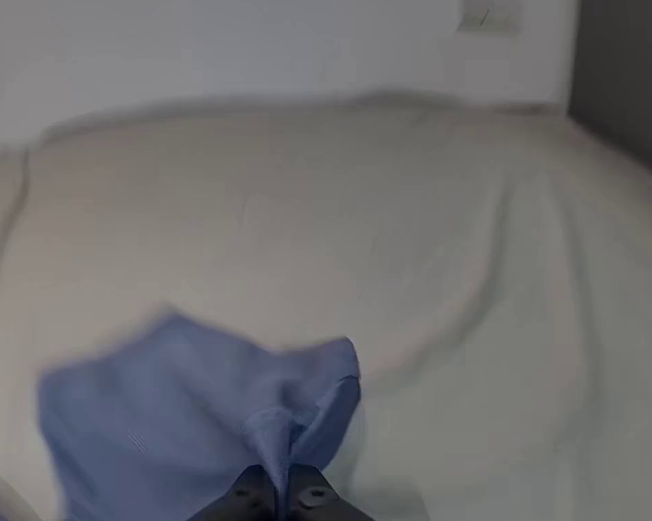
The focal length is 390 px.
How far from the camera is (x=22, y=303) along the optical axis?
0.31m

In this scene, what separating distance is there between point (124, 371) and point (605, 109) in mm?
1073

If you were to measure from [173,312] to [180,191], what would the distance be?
0.27 m

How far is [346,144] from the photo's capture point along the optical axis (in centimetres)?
66.3

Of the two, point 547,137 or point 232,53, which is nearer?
point 547,137

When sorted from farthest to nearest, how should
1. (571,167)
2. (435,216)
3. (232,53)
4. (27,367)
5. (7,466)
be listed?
(232,53)
(571,167)
(435,216)
(27,367)
(7,466)

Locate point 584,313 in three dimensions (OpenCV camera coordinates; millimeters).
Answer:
(226, 40, 290)

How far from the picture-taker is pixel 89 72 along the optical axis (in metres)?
0.94

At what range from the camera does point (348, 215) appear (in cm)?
43.5

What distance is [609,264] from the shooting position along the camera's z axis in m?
0.35

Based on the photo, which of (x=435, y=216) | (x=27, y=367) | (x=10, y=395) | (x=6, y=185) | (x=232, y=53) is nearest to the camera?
(x=10, y=395)

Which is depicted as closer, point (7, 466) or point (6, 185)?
point (7, 466)

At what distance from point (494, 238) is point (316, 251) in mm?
191

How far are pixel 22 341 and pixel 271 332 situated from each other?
0.747ft

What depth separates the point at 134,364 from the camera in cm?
23.8

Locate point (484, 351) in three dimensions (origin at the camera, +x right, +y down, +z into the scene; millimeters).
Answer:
(115, 63, 261)

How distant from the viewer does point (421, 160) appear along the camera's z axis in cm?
59.6

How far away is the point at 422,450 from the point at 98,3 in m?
1.25

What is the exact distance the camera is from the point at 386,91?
99.6cm

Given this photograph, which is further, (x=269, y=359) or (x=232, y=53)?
(x=232, y=53)

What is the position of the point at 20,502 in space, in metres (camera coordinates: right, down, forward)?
(-0.181, 0.141, 0.150)

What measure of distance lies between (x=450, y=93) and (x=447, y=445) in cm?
100.8

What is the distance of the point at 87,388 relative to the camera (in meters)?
0.22
